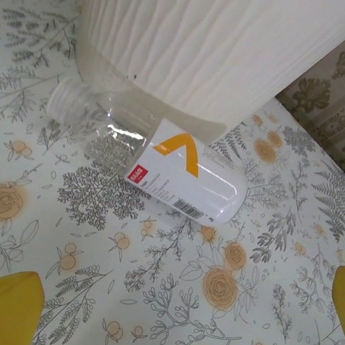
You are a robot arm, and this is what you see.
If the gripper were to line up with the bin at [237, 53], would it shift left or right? right
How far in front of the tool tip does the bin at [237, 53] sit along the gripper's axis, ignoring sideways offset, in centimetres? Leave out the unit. 15.9
